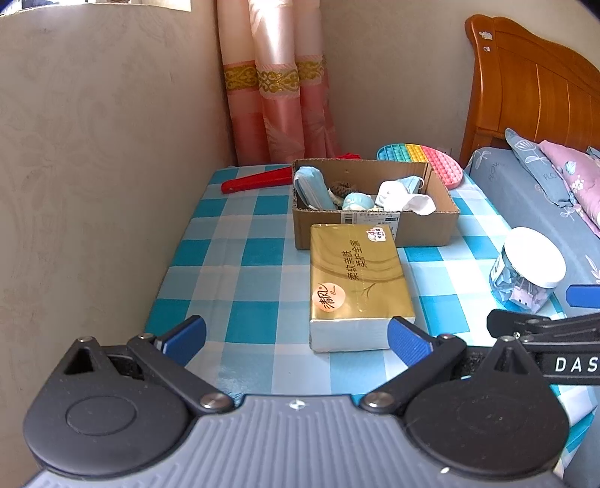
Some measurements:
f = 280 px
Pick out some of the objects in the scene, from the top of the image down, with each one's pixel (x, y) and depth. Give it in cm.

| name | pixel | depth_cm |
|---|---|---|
| pink curtain | [276, 80] | 49.8 |
| red plastic object | [281, 176] | 50.9 |
| blue face mask | [413, 183] | 39.9 |
| blue face mask | [309, 184] | 35.9 |
| brown cardboard box | [435, 229] | 34.6 |
| clear jar with white lid | [528, 267] | 23.9 |
| gold tissue box | [358, 282] | 25.7 |

